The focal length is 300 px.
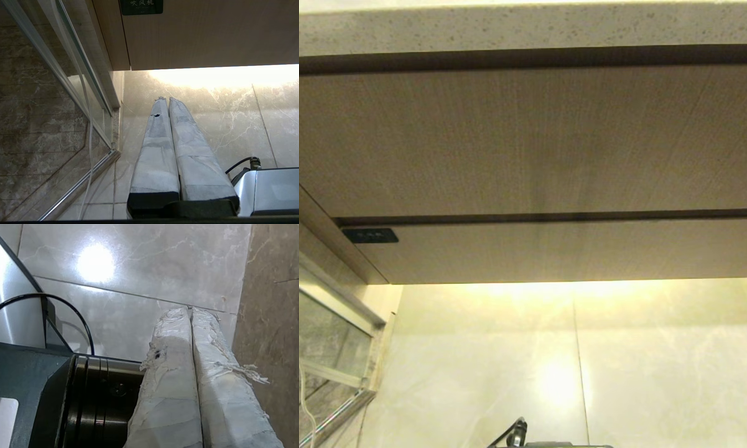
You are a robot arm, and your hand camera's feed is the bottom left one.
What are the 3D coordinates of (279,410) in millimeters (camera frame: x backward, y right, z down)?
(-529, 242, 139)

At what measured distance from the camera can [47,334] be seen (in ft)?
1.621

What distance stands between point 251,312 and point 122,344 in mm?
306

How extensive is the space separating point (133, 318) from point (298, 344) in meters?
0.345

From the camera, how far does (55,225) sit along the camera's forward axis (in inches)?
24.34

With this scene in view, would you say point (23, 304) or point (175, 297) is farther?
point (175, 297)

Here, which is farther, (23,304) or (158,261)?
(158,261)

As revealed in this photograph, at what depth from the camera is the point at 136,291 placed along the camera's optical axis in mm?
664

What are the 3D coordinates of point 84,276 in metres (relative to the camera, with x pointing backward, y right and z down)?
(-0.643, -0.138, -0.130)

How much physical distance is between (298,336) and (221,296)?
0.236 m

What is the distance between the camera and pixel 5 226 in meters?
0.604

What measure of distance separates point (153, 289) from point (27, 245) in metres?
0.277

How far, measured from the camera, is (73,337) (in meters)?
0.652

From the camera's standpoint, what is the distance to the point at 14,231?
0.607m

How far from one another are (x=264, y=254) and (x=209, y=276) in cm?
13.1

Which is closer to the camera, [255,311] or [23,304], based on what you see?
[23,304]

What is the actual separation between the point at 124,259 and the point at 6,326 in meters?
0.299

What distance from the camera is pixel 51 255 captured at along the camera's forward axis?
62.6 centimetres

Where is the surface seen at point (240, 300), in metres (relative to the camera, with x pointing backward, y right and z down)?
(-0.714, 0.226, -0.089)

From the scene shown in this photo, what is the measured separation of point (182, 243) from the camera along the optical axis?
2.198 ft

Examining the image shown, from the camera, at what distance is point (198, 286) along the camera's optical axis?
688mm
